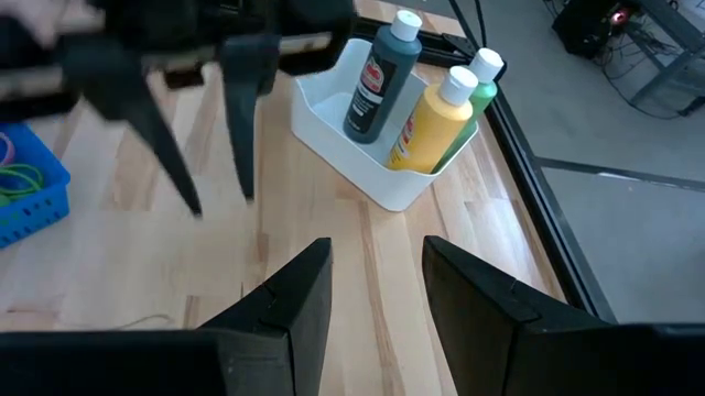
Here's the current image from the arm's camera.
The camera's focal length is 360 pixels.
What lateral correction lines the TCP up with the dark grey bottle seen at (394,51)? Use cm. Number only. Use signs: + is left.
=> -3.3
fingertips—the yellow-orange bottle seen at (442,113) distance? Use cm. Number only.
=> 23.1
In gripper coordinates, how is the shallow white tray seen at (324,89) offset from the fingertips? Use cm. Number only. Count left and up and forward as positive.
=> +4.5, +2.3, +39.1
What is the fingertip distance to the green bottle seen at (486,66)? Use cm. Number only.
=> 29.6
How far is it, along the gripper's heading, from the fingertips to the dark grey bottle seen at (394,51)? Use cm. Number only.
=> 29.1
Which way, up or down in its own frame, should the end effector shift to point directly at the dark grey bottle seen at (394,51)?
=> up
